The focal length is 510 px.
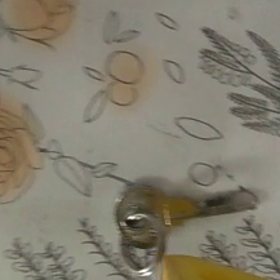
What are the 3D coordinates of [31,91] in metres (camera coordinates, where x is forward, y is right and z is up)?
(0.125, -0.027, 0.012)

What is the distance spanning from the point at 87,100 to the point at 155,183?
1.06 inches

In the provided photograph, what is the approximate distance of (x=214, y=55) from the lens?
0.122 m

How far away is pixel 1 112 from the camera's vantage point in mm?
126

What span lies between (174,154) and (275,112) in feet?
0.084

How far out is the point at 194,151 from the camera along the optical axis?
0.127 m

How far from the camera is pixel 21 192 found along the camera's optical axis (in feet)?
0.427

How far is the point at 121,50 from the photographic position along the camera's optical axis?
4.81 inches

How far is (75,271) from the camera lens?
134 millimetres

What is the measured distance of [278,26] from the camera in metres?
0.120

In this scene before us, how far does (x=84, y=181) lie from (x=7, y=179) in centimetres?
2.0

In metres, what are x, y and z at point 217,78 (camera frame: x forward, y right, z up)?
(0.123, 0.018, 0.015)

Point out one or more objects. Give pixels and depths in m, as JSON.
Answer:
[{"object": "key", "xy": [169, 212], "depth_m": 0.130}]

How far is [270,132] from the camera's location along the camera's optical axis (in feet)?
0.410

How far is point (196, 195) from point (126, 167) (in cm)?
1.8
